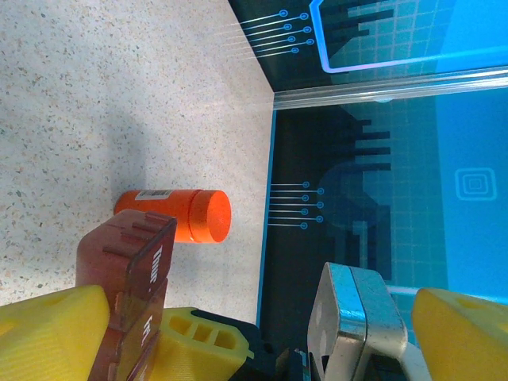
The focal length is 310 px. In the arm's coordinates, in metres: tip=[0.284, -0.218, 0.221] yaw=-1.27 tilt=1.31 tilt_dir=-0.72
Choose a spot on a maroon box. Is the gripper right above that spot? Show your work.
Maroon box: at (124, 255)
Spot straight below the gripper: (145, 291)
Gap right in the image ≈ -0.015 m
Gap up in the image ≈ 0.014 m
Image right, in the arm's axes = (cos(yaw), sin(yaw)) = (cos(-1.27), sin(-1.27)) = (0.296, -0.955)
Image up, in the arm's axes = (-sin(yaw), cos(yaw)) = (0.955, 0.296)
Move = gap right * image right + gap up * image up = -0.015 * (0.296, -0.955) + 0.014 * (0.955, 0.296) = (0.009, 0.018) m
Target = tip + move = (0.284, -0.218) + (0.009, 0.018) = (0.293, -0.200) m
Distance to move = sqrt(0.009^2 + 0.018^2) = 0.02012 m
Lined up (within 0.02 m)? 0.02012 >= 0.02, so no
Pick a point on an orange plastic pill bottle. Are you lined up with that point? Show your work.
Orange plastic pill bottle: at (202, 212)
Spot straight below the gripper: (145, 291)
Gap right in the image ≈ 0.159 m
Gap up in the image ≈ 0.025 m
Image right, in the arm's axes = (cos(yaw), sin(yaw)) = (cos(-1.27), sin(-1.27)) = (0.296, -0.955)
Image up, in the arm's axes = (-sin(yaw), cos(yaw)) = (0.955, 0.296)
Move = gap right * image right + gap up * image up = 0.159 * (0.296, -0.955) + 0.025 * (0.955, 0.296) = (0.071, -0.144) m
Target = tip + move = (0.284, -0.218) + (0.071, -0.144) = (0.355, -0.362) m
Distance to move = sqrt(0.071^2 + (-0.144)^2) = 0.161 m
Lined up (within 0.02 m)? 0.161 >= 0.02, so no
